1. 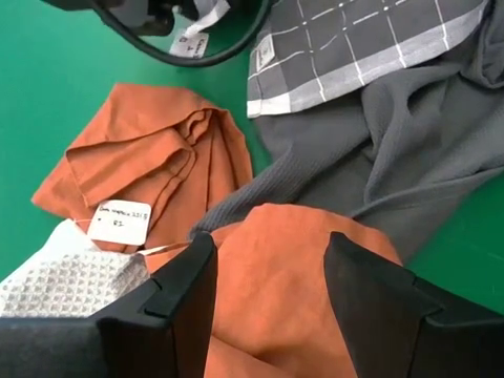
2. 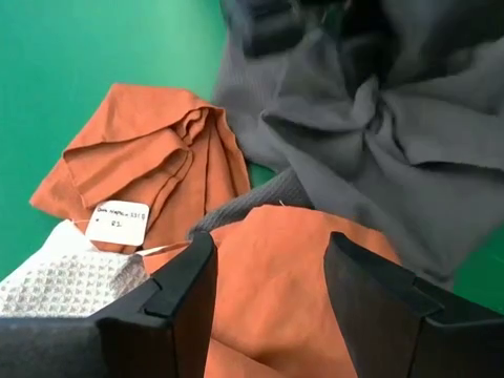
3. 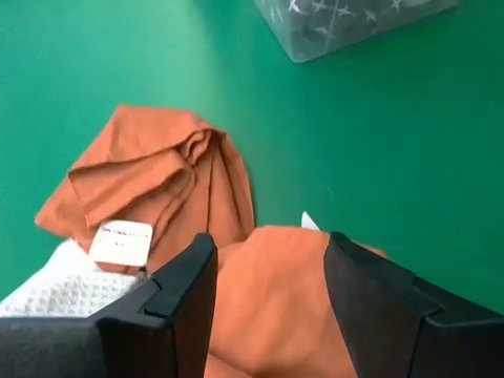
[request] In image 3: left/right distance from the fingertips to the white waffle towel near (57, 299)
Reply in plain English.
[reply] Just about 15.6 centimeters to the left.
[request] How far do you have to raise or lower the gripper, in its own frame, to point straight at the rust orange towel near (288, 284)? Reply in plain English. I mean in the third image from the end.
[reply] 5.5 centimeters down in the tool frame.
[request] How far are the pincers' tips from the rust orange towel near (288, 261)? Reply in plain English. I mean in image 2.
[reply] 8.2 centimeters away.
